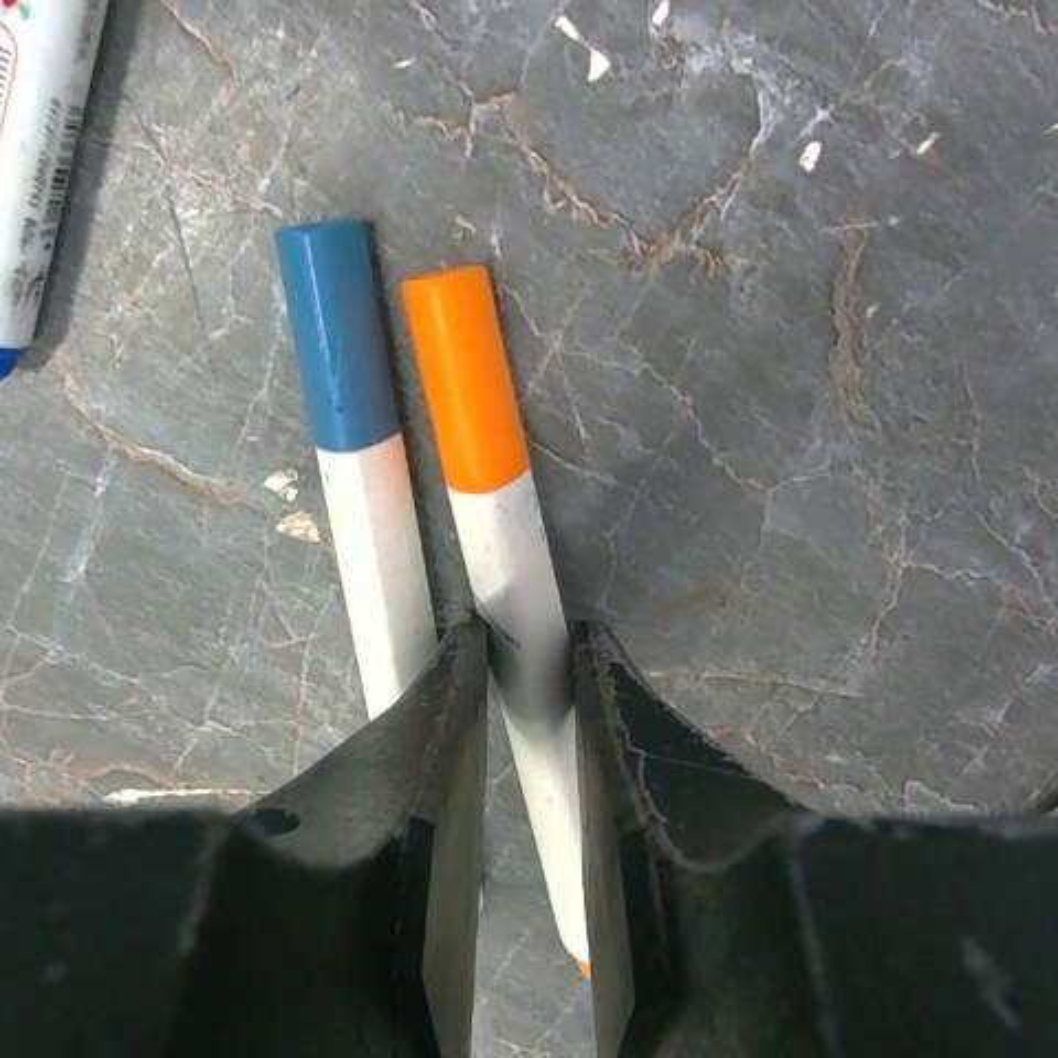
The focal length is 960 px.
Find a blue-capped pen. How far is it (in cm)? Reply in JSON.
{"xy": [338, 331], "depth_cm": 12.8}
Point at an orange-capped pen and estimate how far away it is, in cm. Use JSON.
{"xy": [466, 375], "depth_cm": 13.1}
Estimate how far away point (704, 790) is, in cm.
8.2
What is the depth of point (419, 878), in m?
0.07
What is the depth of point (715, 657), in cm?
15.6
